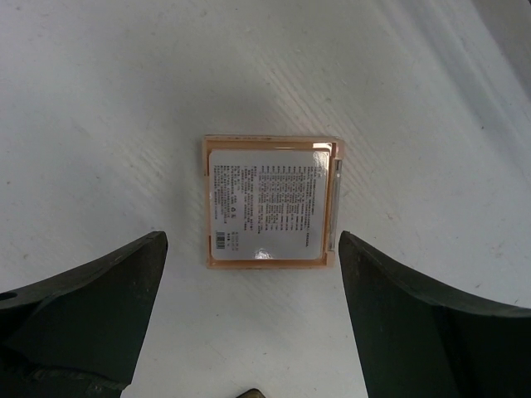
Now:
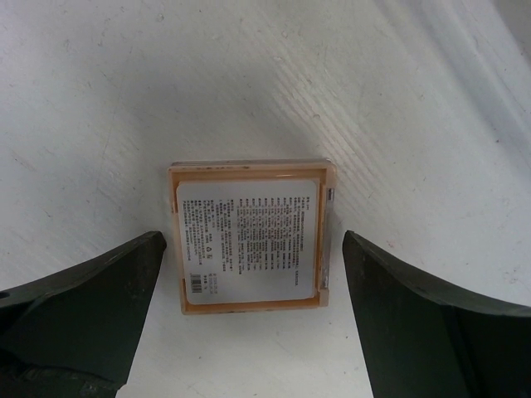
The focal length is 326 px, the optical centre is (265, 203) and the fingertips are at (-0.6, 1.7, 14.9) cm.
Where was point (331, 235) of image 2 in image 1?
[338, 203]
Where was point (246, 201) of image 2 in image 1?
[267, 168]
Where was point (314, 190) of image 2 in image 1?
[325, 161]
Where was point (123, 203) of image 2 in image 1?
[161, 169]
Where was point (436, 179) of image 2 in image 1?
[430, 159]
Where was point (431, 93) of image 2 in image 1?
[425, 84]
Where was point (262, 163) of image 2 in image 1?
[282, 137]
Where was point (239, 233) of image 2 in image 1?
[260, 196]
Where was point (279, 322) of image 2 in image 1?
[290, 280]
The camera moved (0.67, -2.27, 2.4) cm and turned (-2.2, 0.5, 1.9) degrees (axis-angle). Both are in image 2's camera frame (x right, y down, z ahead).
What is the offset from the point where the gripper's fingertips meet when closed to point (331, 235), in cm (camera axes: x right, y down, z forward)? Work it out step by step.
Same point in image 1: (338, 203)
Lens distortion: small
Corrected for the turn = (338, 203) rotated by (2.2, -0.5, -1.9) degrees = (335, 188)
Parallax in y = 188 - 235 = -47 px
Pixels from centre = 188 - 203 = -15 px
Depth = (focal length × move down - pixels from centre × move ahead) / parallax = (326 × (-2.27) - (-15) × 2.4) / (-47) = (-740.02 - (-36)) / (-47) = -704.02 / (-47) = 15.0 cm
Right of the camera = (x - centre x) × depth / focal length = (331 - 265) × 15.0 / 326 = 3.0 cm
Down from the camera = (y - centre y) × depth / focal length = (235 - 203) × 15.0 / 326 = 1.5 cm
Offset = (right, down, depth) - fingertips = (3.0, 1.5, 15.0) - (-0.6, 1.7, 14.9) = (3.6, -0.2, 0.1) cm
Between the fingers? maybe
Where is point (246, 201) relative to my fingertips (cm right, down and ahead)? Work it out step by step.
Same point in image 1: (267, 168)
Lens distortion: small
Corrected for the turn = (267, 168) rotated by (2.2, -0.5, -1.9) degrees = (263, 155)
Parallax in y = 155 - 201 = -46 px
Pixels from centre = 155 - 203 = -48 px
Depth = (focal length × move down - pixels from centre × move ahead) / parallax = (326 × (-2.27) - (-48) × 2.4) / (-46) = (-740.02 - (-115.2)) / (-46) = -624.82 / (-46) = 13.6 cm
Right of the camera = (x - centre x) × depth / focal length = (246 - 265) × 13.6 / 326 = -0.8 cm
Down from the camera = (y - centre y) × depth / focal length = (201 - 203) × 13.6 / 326 = -0.1 cm
Offset = (right, down, depth) - fingertips = (-0.8, -0.1, 13.6) - (-0.6, 1.7, 14.9) = (-0.2, -1.8, -1.3) cm
Between the fingers? no
